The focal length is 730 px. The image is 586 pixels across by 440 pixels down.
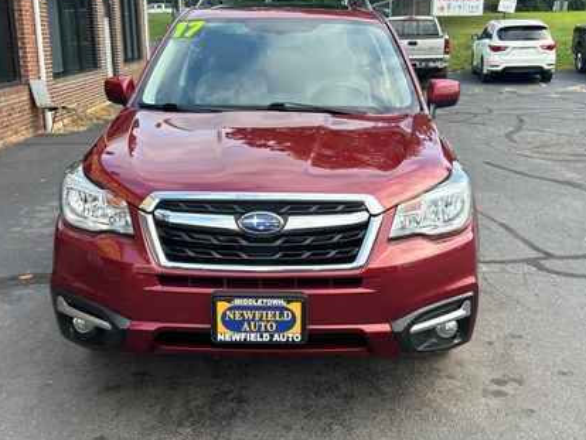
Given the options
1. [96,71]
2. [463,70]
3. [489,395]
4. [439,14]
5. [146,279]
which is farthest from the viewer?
[439,14]

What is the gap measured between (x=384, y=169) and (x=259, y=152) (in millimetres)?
573

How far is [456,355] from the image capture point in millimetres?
3875

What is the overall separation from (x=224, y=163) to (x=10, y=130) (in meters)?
8.25

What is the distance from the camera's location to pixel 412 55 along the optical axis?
19.9 m

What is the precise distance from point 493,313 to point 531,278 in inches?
29.7

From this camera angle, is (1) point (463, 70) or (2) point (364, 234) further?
(1) point (463, 70)

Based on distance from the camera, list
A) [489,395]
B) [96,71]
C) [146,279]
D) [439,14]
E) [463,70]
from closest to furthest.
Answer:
[146,279], [489,395], [96,71], [463,70], [439,14]

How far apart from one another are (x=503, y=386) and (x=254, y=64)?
2325mm

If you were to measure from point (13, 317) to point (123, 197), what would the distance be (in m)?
1.74

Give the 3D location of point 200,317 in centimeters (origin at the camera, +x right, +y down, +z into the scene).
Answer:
(-37, 39, 293)

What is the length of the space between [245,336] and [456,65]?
2290cm

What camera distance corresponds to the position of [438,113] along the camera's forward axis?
13.9 meters

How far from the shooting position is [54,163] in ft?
29.3

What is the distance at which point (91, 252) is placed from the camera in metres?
3.06

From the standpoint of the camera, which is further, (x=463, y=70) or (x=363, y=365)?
(x=463, y=70)

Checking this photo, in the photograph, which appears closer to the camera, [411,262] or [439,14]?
[411,262]

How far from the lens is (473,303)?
316 cm

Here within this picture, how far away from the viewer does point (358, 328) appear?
9.65 feet

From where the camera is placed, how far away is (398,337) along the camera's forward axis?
299 cm

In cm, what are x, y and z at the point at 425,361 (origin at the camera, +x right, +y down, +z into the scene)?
(69, 74, 381)

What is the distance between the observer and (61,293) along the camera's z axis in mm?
3191

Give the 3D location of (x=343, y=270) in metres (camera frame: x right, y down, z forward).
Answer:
(0.20, 0.20, 2.92)
